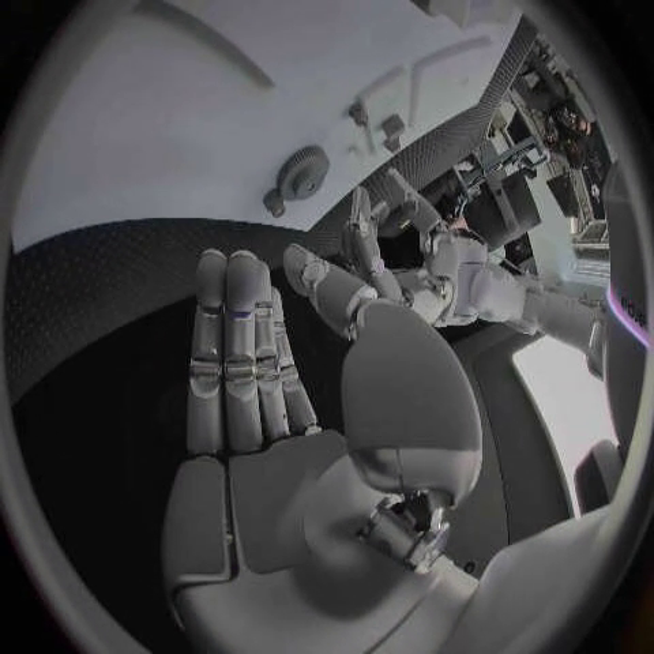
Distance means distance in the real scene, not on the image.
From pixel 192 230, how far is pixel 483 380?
10.001 feet

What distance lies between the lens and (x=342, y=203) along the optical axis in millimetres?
335

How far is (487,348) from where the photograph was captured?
2.199 metres

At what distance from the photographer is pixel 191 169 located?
9.3 cm

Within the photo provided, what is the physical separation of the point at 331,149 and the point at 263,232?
0.457ft

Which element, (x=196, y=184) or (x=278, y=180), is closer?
(x=196, y=184)

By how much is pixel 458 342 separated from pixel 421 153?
3.446 m

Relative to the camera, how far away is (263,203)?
185 millimetres

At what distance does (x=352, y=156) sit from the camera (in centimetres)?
19.7

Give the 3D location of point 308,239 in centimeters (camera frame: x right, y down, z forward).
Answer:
(-3.0, -15.8, 39.5)

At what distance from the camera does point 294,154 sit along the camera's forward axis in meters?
0.147

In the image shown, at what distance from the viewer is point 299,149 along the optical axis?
0.144 meters

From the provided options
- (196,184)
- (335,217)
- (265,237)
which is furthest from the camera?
(335,217)

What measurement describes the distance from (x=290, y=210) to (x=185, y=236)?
14.3 centimetres

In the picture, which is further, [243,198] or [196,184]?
[243,198]

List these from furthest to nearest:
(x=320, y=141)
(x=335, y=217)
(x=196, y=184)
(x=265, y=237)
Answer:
(x=335, y=217)
(x=265, y=237)
(x=320, y=141)
(x=196, y=184)

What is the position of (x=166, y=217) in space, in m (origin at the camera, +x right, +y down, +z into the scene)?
(-0.126, -0.071, 0.107)

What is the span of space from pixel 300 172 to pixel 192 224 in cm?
11.4

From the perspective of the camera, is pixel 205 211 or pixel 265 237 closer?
pixel 205 211

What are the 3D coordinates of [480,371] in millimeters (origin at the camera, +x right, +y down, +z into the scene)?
(2317, 522, 2077)

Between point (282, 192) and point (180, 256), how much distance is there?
0.128 meters

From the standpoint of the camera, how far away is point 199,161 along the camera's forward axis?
0.092 metres

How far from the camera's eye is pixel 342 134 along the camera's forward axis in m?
0.152
